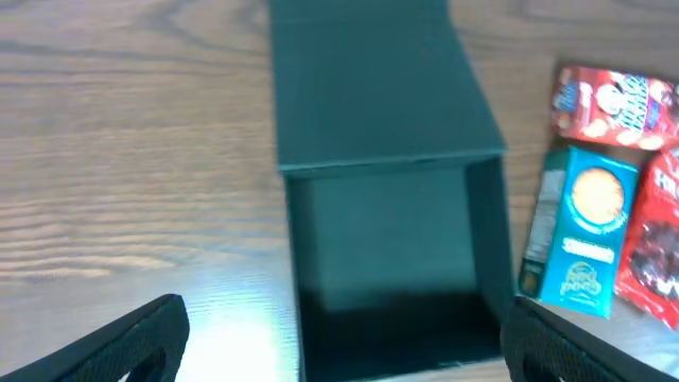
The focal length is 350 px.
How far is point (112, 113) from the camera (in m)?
0.345
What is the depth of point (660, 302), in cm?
37.4
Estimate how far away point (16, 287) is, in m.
0.330
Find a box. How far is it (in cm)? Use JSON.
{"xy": [393, 146], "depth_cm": 29.6}
